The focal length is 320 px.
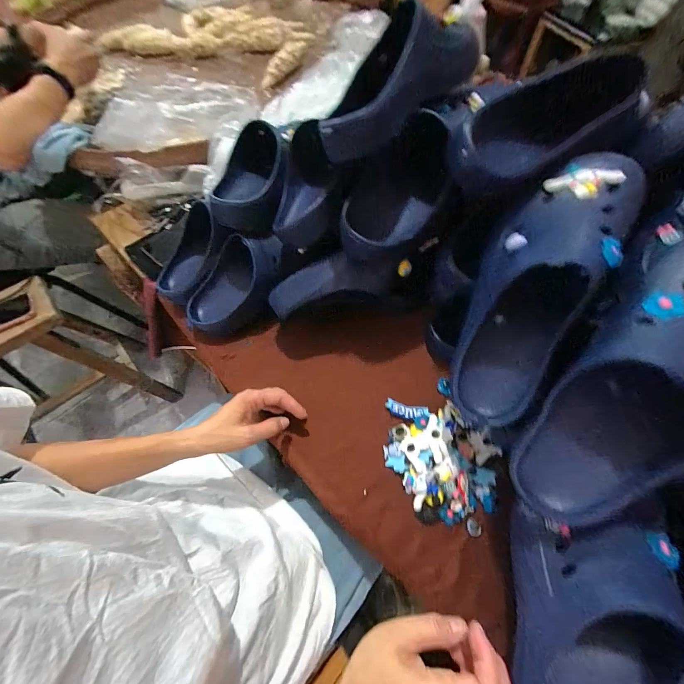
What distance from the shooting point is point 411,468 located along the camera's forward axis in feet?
1.35

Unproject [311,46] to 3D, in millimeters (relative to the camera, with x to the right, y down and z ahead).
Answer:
(-103, -996, 1059)

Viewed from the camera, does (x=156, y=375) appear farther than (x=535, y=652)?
Yes

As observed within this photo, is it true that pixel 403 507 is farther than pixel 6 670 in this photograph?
Yes

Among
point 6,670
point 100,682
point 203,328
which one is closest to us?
point 6,670

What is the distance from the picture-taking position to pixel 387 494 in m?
0.41

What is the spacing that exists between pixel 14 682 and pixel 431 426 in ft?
1.27

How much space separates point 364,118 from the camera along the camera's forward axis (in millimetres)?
315

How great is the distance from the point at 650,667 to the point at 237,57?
1.57 metres

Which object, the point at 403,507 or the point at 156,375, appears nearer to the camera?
the point at 403,507

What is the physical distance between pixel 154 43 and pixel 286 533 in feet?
5.02

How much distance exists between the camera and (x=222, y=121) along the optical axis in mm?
588

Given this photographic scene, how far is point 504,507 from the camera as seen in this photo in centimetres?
40.5

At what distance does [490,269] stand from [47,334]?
0.99 metres

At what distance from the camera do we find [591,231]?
0.30 meters

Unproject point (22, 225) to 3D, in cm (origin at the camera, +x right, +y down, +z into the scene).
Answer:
(-89.2, -32.6, 90.1)

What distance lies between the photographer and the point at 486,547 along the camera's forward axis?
385 mm

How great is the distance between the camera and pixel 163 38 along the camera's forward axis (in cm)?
105.4

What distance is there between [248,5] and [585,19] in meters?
1.97

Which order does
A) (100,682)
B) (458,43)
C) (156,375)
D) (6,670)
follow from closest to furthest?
(6,670) < (100,682) < (458,43) < (156,375)

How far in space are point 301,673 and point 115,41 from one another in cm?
170.6

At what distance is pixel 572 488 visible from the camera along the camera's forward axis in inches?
11.60

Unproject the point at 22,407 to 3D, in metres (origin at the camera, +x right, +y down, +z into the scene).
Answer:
(-0.332, 0.068, 0.339)
